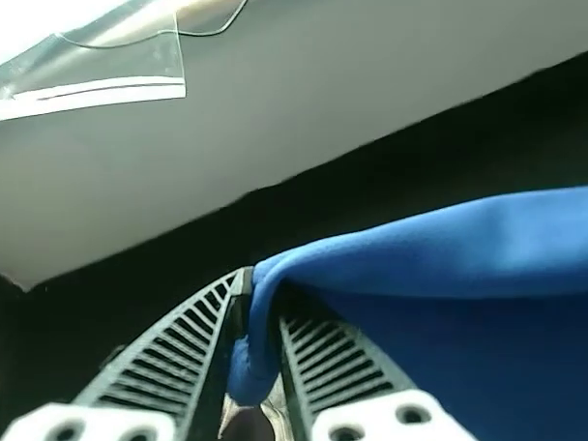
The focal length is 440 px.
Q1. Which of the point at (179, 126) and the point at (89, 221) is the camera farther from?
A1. The point at (89, 221)

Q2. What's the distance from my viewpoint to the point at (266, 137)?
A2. Approx. 560 mm

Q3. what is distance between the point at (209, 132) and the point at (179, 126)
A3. Approx. 36 mm

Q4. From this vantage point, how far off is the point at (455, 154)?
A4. Approx. 598 mm

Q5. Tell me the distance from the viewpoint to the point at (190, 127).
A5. Approx. 534 mm

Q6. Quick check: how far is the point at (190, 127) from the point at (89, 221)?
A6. Approx. 212 mm

